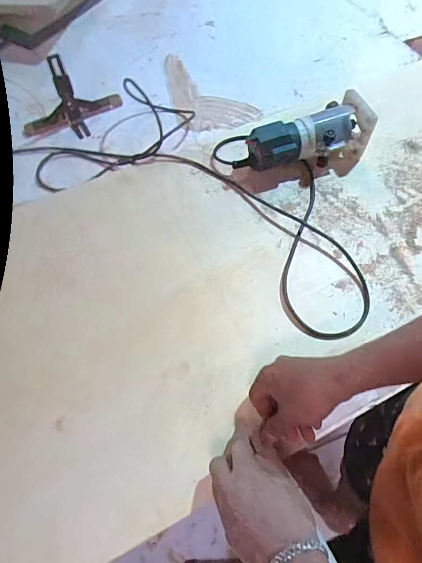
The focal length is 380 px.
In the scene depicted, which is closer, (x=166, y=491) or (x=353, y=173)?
(x=166, y=491)

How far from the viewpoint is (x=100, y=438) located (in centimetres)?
47.1

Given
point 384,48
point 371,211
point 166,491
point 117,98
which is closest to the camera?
point 166,491

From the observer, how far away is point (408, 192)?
0.646 meters

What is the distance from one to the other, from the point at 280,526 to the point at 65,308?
37.5 centimetres

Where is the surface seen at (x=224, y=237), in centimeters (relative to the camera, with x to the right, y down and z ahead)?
(2.2, -7.1, 60.5)

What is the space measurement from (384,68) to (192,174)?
1.696ft

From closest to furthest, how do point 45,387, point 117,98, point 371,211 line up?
point 45,387, point 371,211, point 117,98

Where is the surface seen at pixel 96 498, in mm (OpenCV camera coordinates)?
(-133, 250, 436)

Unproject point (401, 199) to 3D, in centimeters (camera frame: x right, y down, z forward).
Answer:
(32.1, -13.9, 63.9)

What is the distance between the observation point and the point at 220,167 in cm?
66.2

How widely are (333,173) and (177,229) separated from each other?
0.293 m

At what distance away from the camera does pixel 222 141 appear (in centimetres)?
70.2

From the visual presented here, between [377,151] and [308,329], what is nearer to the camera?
[308,329]

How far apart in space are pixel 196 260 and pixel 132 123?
346mm

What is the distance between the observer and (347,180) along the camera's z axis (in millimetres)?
657

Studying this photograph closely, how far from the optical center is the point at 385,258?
0.582 m

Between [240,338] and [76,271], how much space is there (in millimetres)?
265

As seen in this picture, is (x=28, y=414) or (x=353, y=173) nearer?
(x=28, y=414)

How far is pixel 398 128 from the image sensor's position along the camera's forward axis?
0.731 metres

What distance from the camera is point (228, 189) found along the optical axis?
642 millimetres

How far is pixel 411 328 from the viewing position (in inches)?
14.12

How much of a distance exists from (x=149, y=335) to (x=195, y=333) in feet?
0.209
